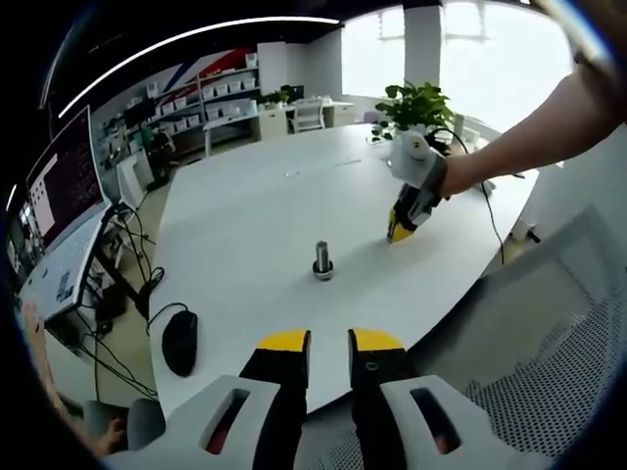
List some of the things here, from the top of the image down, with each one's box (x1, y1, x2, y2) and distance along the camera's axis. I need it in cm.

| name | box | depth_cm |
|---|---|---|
| white storage bin | [229, 80, 242, 93] | 384.1 |
| green potted plant | [372, 81, 455, 154] | 80.0 |
| white storage bin | [216, 84, 228, 96] | 373.2 |
| white storage bin | [202, 87, 215, 101] | 361.5 |
| white office chair | [290, 99, 325, 133] | 289.7 |
| white desk | [203, 102, 355, 157] | 318.7 |
| white storage bin | [207, 108, 219, 120] | 396.2 |
| white storage bin | [187, 115, 200, 127] | 375.1 |
| white desk | [150, 124, 537, 417] | 43.1 |
| metal bolt | [313, 241, 333, 281] | 33.7 |
| black computer mouse | [162, 310, 198, 377] | 23.6 |

